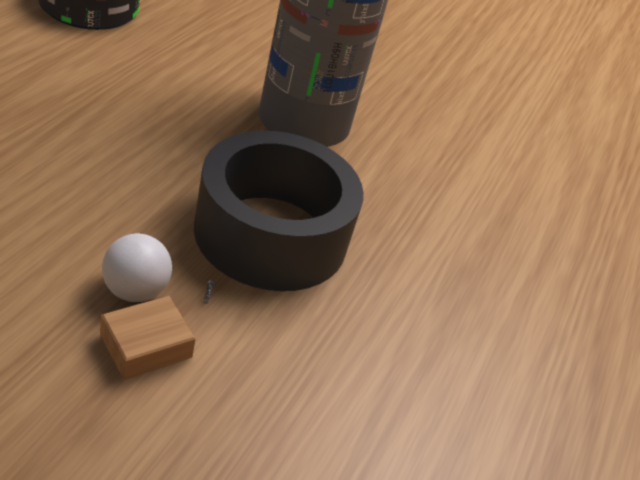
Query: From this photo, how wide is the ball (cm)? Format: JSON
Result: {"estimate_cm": 3.8}
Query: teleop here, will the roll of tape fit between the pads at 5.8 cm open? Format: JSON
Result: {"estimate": false}
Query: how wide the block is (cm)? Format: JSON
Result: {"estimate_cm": 4.3}
